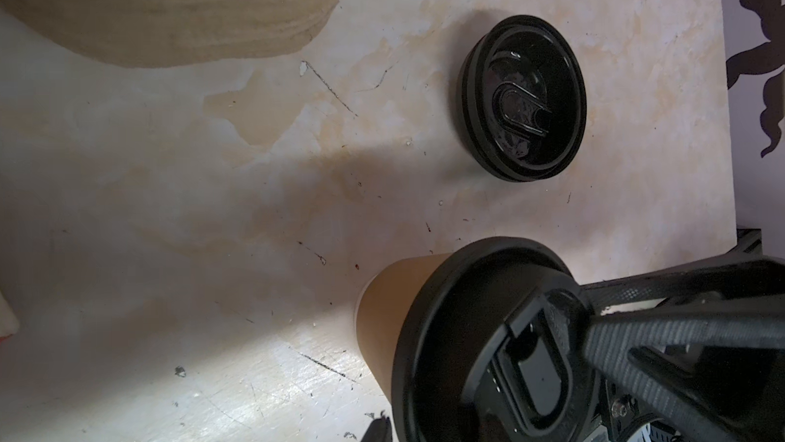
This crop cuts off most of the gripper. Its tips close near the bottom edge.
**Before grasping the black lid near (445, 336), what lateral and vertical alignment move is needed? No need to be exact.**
right 5 millimetres; up 22 millimetres

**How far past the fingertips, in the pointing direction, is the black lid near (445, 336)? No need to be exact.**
about 15 millimetres

